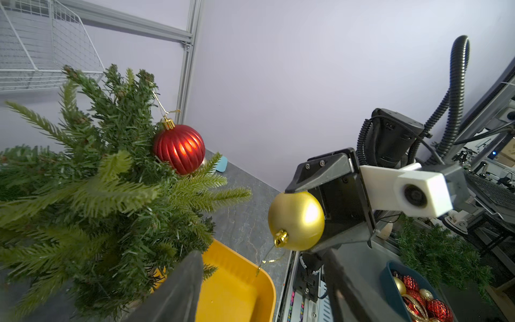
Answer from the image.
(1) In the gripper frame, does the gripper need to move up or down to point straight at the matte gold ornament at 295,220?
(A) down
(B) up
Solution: A
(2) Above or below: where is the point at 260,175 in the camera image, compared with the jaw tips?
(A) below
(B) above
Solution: B
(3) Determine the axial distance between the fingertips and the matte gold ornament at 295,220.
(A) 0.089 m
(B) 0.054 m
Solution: B
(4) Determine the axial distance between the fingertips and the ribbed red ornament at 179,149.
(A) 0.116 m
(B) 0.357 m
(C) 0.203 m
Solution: A
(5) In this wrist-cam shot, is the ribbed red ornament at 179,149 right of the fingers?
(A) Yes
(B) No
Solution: B
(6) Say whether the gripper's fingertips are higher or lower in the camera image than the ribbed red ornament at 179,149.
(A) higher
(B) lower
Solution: B
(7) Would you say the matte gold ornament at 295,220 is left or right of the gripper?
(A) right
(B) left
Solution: A
